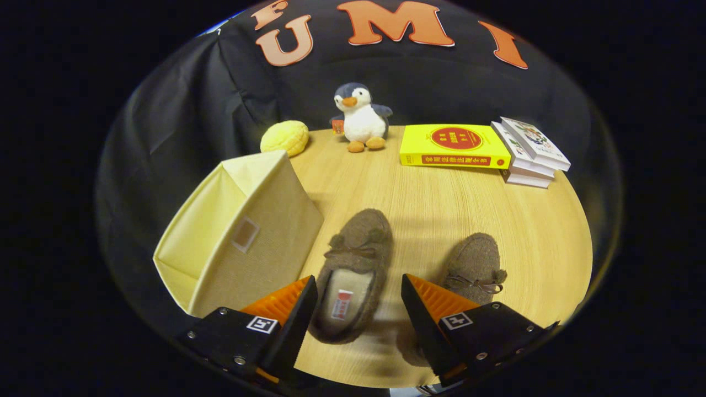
**Taking 1.6 in as the threshold, is the spot at (436, 332) beyond it from the camera?
1) Yes 2) No**
1

**Estimate the true distance between the spot at (366, 129) and the spot at (486, 252).
1) 27 in 2) 17 in 3) 42 in**
2

**camera to the spot at (366, 129) distance pls
1) 12 in 2) 18 in 3) 26 in 4) 8 in**
2

